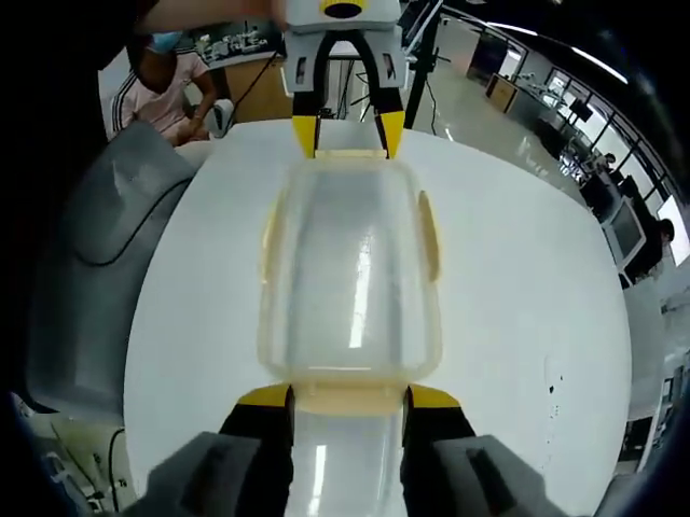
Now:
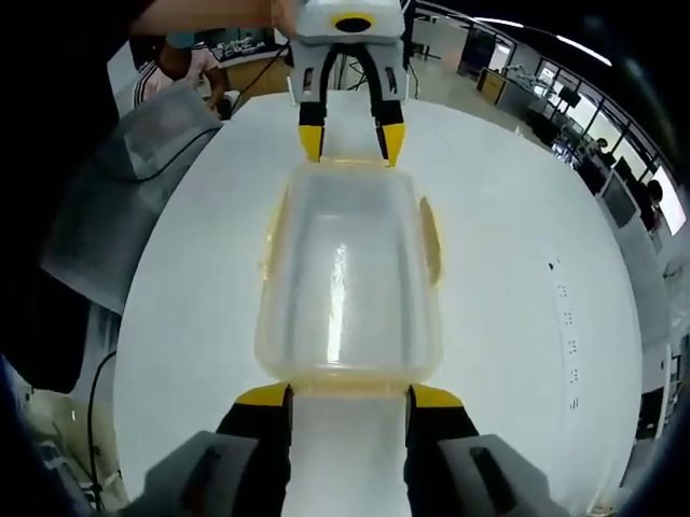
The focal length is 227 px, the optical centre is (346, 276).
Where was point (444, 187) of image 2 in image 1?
[460, 313]
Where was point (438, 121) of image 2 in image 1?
[461, 176]
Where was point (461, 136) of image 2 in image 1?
[488, 201]
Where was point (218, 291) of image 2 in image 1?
hidden
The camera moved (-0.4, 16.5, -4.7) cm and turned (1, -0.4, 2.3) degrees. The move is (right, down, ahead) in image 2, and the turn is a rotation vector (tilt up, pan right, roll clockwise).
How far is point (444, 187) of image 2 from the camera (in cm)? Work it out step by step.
In image 1: (460, 313)
Lens distortion: too large to triangulate
Estimated depth ≈ 28.1 cm
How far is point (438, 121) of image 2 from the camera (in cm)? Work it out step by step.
In image 1: (461, 176)
Lens distortion: too large to triangulate
Estimated depth ≈ 38.9 cm
